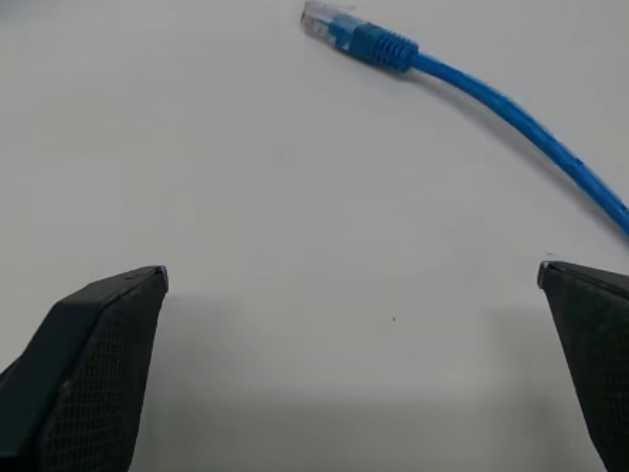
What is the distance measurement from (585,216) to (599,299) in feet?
0.24

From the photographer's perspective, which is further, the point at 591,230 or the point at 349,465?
the point at 591,230

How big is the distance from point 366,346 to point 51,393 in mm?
69

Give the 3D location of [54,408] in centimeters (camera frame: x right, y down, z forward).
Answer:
(-2.8, 1.9, 6.0)

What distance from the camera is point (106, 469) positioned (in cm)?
7.1

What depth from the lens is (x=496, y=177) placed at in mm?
152

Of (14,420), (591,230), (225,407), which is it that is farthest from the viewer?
(591,230)

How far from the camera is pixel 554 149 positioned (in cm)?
14.8

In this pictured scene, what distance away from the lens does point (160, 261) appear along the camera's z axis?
119 mm

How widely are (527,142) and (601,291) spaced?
0.09 meters

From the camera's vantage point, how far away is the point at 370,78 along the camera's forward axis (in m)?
0.17

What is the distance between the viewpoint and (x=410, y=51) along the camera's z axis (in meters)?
0.16

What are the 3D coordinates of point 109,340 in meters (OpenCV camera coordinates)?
(-0.027, 0.014, 0.074)

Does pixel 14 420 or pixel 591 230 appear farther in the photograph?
pixel 591 230

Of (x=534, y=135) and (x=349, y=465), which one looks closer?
(x=349, y=465)

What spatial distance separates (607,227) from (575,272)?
0.06 meters

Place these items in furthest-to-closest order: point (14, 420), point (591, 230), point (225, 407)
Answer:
point (591, 230) > point (225, 407) > point (14, 420)

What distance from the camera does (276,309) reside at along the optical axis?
118 millimetres

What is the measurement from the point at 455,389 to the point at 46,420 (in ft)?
0.26

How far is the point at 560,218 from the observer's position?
0.482ft

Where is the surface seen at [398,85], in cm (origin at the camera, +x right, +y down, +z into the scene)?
(2.6, -4.6, 17.0)

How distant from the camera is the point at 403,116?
0.16 m

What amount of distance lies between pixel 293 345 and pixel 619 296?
0.06 meters
